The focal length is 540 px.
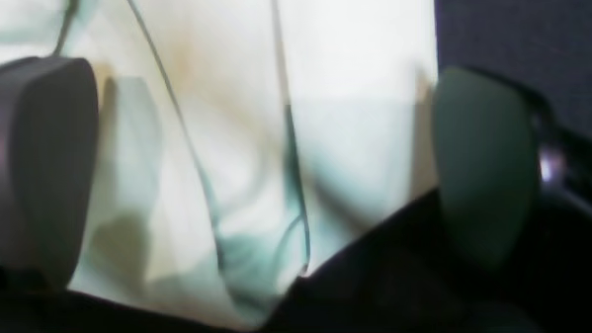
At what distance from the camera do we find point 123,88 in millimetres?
136

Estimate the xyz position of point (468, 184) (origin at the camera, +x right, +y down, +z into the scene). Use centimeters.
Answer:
(2.7, 0.3, 8.9)

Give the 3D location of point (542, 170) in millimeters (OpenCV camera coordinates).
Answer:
(30, 0, 69)

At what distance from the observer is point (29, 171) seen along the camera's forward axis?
7.1cm

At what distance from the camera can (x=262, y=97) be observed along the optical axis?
139 millimetres

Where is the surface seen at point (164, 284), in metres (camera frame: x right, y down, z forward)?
(-0.033, 0.030, 0.136)

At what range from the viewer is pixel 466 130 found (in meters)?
0.09

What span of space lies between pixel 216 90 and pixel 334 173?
3.8 cm

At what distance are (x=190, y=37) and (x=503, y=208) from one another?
0.290 ft

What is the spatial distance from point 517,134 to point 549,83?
0.257ft

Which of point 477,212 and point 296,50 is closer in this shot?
point 477,212

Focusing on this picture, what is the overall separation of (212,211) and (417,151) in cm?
5.7

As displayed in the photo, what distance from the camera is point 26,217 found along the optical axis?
2.74 inches

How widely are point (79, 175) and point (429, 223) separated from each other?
0.10 meters

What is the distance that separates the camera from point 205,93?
5.49 inches

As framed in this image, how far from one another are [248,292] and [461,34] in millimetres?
87

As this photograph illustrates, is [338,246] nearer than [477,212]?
No

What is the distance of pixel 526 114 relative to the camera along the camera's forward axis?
0.07 metres

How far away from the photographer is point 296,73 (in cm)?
13.6

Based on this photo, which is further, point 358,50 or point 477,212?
point 358,50

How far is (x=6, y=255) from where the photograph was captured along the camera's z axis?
0.07 meters
